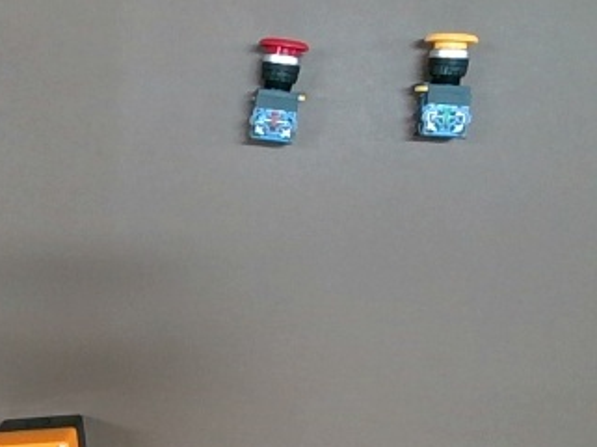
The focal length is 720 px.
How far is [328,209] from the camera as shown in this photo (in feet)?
1.969

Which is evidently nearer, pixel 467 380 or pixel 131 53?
pixel 131 53

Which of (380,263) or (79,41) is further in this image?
(380,263)

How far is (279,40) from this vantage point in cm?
56.0

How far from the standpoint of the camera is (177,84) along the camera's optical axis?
0.577m

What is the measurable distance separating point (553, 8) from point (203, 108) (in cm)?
28.2

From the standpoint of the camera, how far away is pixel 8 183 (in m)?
0.569

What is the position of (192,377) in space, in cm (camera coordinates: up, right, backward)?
(-13.1, -9.0, -60.1)

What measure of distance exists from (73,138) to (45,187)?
0.046 metres

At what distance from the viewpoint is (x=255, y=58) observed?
58.2 centimetres

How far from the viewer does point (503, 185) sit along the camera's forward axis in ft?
2.013

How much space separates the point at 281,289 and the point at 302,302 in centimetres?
2.0

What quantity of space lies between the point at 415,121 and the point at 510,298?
0.546ft

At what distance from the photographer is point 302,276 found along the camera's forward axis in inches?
23.74

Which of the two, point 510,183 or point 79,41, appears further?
point 510,183

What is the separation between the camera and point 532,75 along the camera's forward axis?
607 mm

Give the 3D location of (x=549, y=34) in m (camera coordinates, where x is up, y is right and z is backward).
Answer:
(0.146, 0.192, -0.606)

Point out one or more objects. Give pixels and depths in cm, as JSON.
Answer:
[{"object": "red-capped button", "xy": [278, 90], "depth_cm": 56.2}, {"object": "orange-capped button", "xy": [449, 86], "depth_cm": 57.5}]
